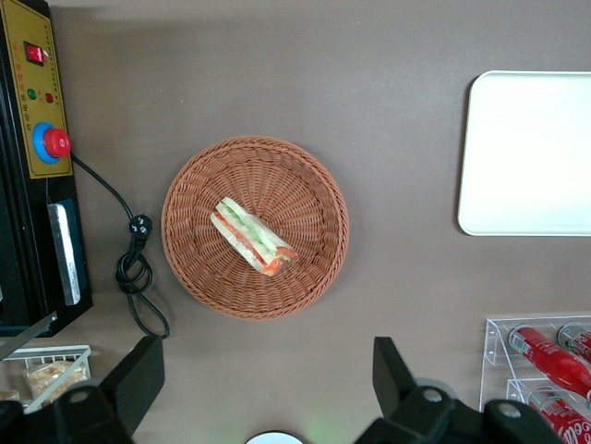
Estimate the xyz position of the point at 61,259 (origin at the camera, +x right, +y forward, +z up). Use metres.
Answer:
(-0.345, 0.519, -0.047)

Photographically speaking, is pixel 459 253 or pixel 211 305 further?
pixel 459 253

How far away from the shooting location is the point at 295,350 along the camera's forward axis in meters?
0.662

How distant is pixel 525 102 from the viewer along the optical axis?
1.889 feet

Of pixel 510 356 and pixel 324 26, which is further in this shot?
pixel 510 356

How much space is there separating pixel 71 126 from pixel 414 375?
74.3 cm

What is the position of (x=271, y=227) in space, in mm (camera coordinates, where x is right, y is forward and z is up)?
(-45, 598, 0)

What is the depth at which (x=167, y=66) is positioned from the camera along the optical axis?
0.563 meters

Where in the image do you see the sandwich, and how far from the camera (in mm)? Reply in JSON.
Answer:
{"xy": [252, 236], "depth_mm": 520}

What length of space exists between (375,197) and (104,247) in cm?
47.4

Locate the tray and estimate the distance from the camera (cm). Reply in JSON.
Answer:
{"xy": [536, 157], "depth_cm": 59.3}

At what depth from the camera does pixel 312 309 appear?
0.646m

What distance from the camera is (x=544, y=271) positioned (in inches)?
25.02

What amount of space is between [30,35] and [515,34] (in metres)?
0.710

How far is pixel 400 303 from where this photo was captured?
646 mm

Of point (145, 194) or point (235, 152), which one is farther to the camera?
point (145, 194)

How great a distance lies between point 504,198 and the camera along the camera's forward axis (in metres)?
0.607

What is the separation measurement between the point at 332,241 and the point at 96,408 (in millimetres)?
497

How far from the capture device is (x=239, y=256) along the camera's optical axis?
614 millimetres

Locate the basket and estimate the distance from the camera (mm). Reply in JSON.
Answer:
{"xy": [308, 177], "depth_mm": 569}
